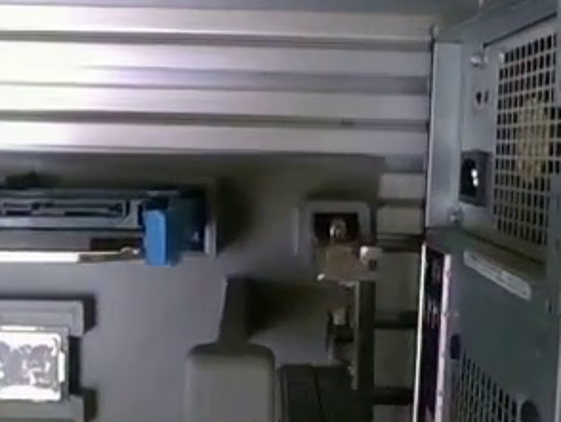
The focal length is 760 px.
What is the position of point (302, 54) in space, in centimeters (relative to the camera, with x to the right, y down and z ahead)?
(1.1, -7.8, 37.4)

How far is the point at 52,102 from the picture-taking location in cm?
37.2

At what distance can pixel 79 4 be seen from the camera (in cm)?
36.8

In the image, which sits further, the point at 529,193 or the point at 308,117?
the point at 308,117

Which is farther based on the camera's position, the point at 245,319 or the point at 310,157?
the point at 310,157

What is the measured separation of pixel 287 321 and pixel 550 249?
17.9 centimetres

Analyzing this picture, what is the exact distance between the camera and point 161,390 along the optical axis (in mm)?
377

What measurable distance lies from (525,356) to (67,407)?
227 millimetres

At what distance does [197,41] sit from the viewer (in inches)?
14.62

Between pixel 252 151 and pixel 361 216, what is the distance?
0.064 m

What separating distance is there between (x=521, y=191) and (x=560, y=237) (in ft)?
0.235

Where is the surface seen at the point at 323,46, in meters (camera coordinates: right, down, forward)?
(0.021, -0.082, 0.374)

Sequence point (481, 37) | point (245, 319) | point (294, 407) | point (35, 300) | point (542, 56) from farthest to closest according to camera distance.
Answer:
point (35, 300), point (481, 37), point (245, 319), point (542, 56), point (294, 407)

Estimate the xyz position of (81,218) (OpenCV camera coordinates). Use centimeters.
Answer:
(-5.9, 0.2, 22.2)

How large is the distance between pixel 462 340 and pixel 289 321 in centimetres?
9.9

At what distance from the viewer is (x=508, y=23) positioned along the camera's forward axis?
0.290 m

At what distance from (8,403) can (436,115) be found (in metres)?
0.252

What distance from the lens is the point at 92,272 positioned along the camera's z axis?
370 mm

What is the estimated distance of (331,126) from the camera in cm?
37.7

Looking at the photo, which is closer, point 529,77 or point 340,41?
point 529,77

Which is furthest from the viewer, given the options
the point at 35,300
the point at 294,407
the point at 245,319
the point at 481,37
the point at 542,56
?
the point at 35,300

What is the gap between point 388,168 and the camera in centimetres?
38.0

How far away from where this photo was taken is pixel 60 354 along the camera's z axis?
14.32 inches
